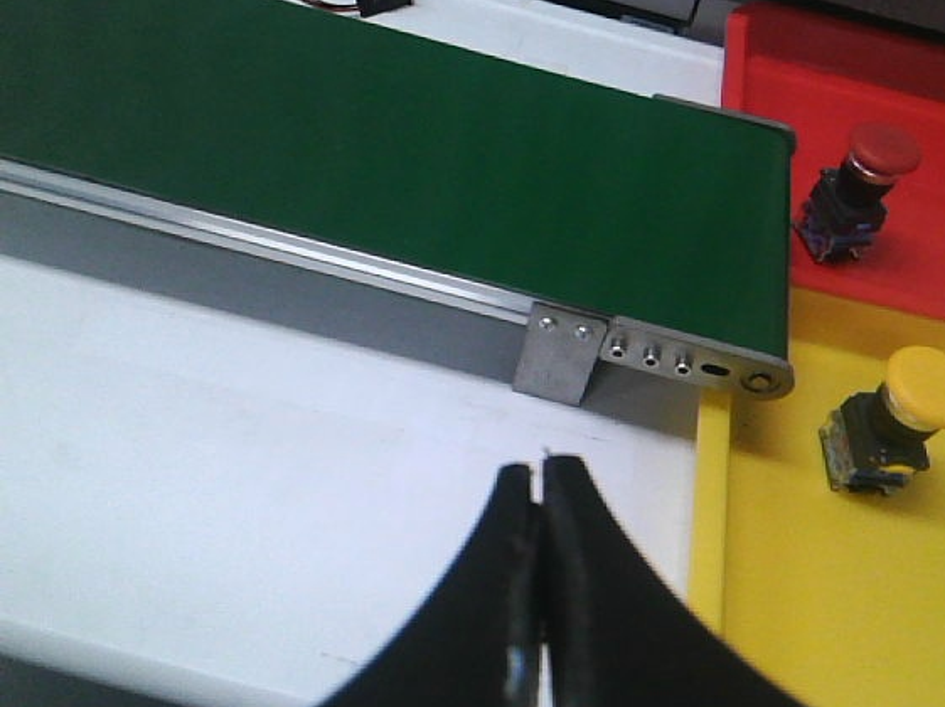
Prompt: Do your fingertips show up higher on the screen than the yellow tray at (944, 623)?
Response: Yes.

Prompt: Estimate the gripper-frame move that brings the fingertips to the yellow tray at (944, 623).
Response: Using the gripper's own axes, the move from the fingertips to the yellow tray at (944, 623) is 17.2 cm to the right, 18.2 cm down and 18.2 cm forward.

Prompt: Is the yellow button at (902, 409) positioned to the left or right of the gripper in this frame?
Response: With respect to the fingers, the yellow button at (902, 409) is located on the right.

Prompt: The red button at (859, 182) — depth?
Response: The camera sees the red button at (859, 182) at a depth of 43.3 cm.

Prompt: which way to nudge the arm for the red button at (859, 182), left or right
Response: The red button at (859, 182) is positioned to the gripper's right.

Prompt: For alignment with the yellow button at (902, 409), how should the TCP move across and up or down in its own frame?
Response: In the gripper frame, pointing the fingers straight at the yellow button at (902, 409) calls for a shift of 14.7 cm to the right and 8.9 cm down.

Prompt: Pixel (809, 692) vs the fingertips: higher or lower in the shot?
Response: Pixel (809, 692) is lower in the shot.

